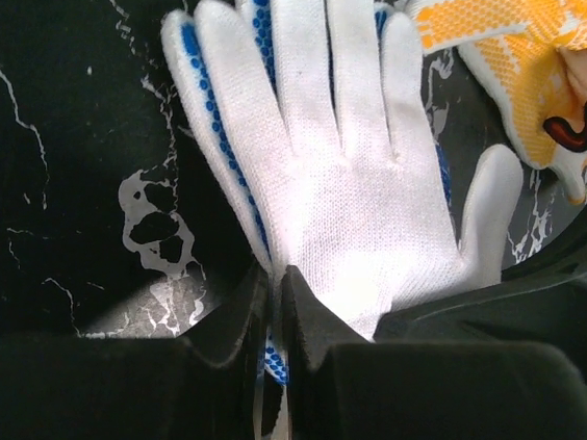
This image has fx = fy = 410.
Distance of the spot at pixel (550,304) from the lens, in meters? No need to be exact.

0.16 m

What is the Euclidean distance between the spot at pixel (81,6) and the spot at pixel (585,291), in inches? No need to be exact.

8 in

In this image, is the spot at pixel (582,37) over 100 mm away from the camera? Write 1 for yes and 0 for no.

1

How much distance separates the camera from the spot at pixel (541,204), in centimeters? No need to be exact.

35 cm

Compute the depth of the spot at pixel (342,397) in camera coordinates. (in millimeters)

32 mm

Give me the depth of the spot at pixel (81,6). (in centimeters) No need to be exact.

12 cm

